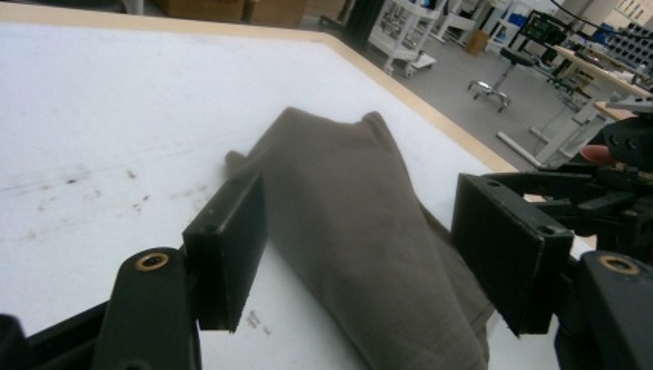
How far would I have to move to get from the spot at [162, 33] to the spot at [284, 148] in a straight line, in centimetres? Round it. ~27 centimetres
Please compare the spot at [102, 270] and the spot at [310, 158] and say which is nearer to the camera. the spot at [102, 270]
what is distance of the spot at [284, 148] to the camera
Report lengths in centimetres. Round it. ~23 centimetres
Distance from camera to the spot at [547, 62]: does it exceed 1000 centimetres? Reply YES or NO. NO
Estimate the distance between the camera and the spot at [23, 128]. Report lengths in centimetres. Round it. ~22 centimetres
